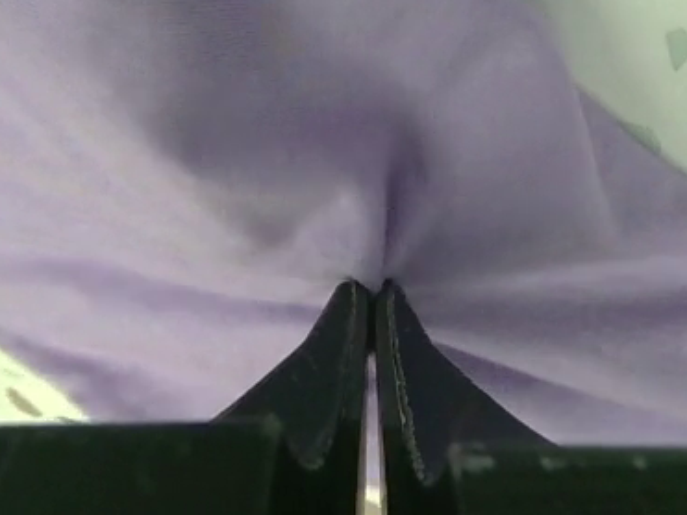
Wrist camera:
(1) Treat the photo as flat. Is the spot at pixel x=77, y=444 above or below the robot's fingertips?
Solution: The spot at pixel x=77, y=444 appears below the robot's fingertips in the photo.
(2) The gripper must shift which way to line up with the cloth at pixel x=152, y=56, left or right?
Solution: Left, as far as I can tell.
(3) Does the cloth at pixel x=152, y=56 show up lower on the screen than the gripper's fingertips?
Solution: No.
